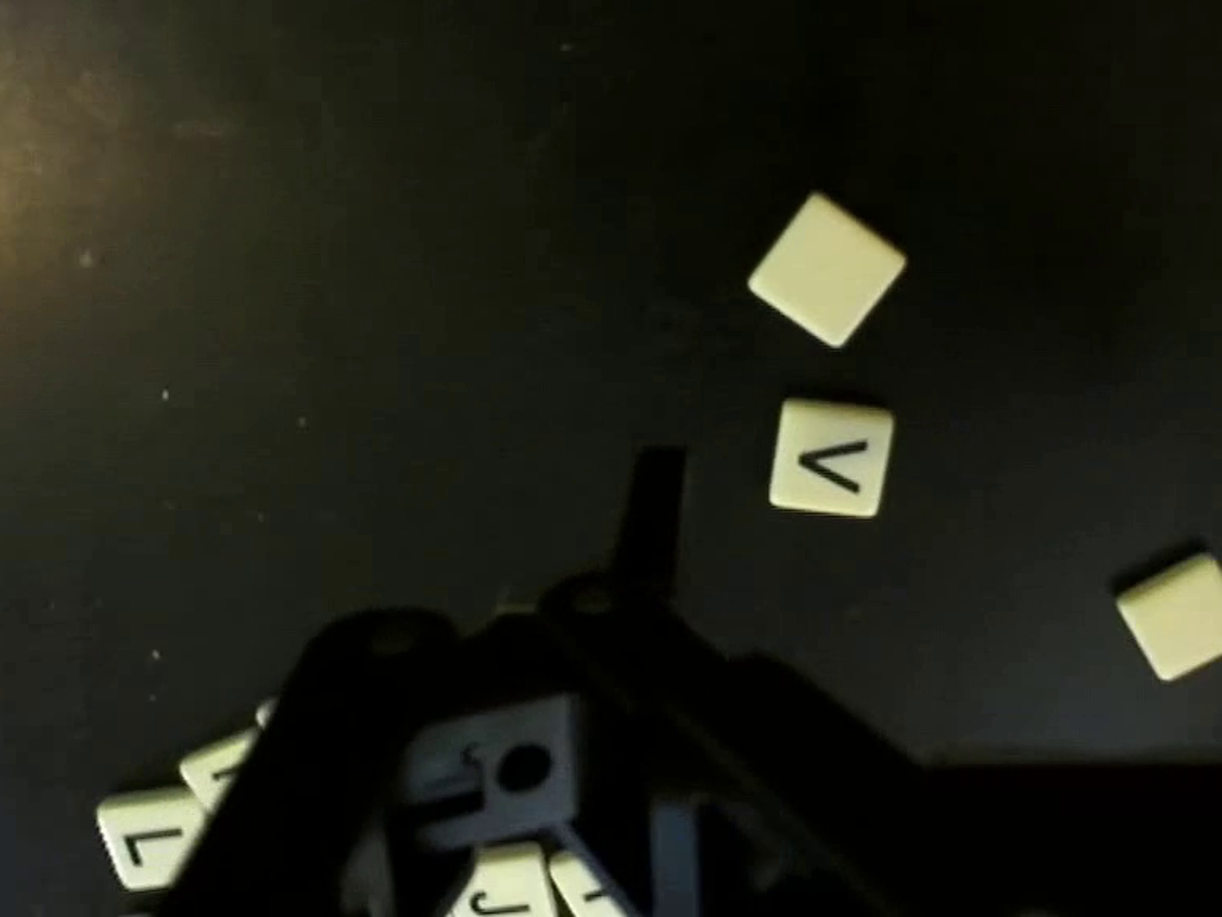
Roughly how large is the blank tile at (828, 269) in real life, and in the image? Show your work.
Physical size ≈ 1.9 cm
Endpoints: (792, 319), (862, 224)
Size in pixels = √((862 - 792)² + (319 - 224)²) = 118 px
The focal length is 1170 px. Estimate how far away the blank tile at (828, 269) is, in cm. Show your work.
Distance = focal length · physical size / size in pixels = 1170 · 1.9 / 118 = 18.8 cm
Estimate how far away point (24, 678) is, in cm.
21.1
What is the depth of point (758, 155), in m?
0.185
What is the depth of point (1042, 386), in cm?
20.0
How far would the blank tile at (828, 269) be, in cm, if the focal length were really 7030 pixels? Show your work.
Distance = focal length · physical size / size in pixels = 7030 · 1.9 / 118 = 113.2 cm
